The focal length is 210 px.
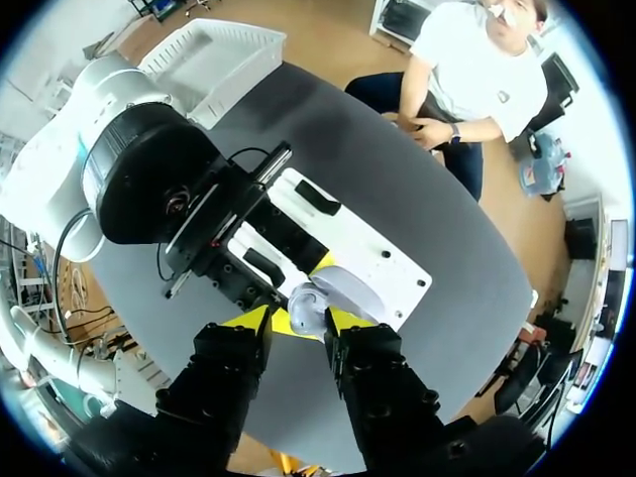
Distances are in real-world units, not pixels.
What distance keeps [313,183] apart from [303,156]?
0.048 m

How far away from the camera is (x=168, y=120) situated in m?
0.061

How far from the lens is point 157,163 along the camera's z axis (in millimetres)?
64

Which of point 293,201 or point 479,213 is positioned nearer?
point 293,201

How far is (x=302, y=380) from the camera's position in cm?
30.7

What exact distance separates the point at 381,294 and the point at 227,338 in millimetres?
275

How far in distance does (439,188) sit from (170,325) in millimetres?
550

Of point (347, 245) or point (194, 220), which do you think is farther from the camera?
point (347, 245)

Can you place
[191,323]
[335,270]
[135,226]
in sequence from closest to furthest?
[135,226], [335,270], [191,323]

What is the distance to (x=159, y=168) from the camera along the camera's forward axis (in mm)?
66

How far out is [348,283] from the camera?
0.355 ft

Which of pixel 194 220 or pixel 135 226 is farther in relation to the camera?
pixel 194 220

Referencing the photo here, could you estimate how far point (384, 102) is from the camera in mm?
619

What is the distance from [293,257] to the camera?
12.7cm

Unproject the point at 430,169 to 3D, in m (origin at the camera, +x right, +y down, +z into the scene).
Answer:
(0.203, -0.120, 0.331)

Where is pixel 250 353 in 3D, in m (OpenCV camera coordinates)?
(-0.024, 0.043, 0.069)

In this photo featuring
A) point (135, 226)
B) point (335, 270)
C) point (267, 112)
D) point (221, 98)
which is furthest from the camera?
point (267, 112)

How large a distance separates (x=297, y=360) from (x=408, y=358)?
0.196 m

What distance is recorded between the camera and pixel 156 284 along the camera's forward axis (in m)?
0.305

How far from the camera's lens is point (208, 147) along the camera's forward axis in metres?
0.089

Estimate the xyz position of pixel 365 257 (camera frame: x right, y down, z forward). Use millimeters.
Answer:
(71, 29, 312)

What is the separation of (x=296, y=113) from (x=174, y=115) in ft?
1.017

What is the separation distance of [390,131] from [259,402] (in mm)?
552
